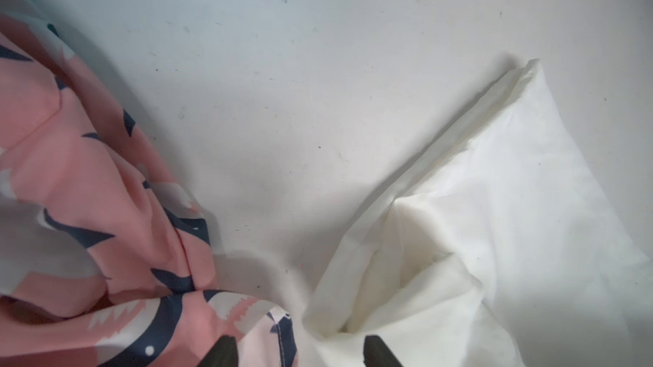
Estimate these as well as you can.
Q1. I want to know how far the pink shorts near [72, 184] is from the camera. Answer in a sentence.
A1. The pink shorts near [72, 184] lies at roughly 10.8 cm from the camera.

Q2. Is the pink shorts near [72, 184] right of the gripper or left of it? Answer in a sentence.
A2. In the photo, the pink shorts near [72, 184] is found to the left of the gripper.

Q3. I'm the arm. In my wrist camera, how far is the pink shorts near [72, 184] above or below where I'm pointing? Answer in a sentence.
A3. Looking through the wrist camera, the vertical separation between the gripper's forward line and the pink shorts near [72, 184] is 4.8 cm up.

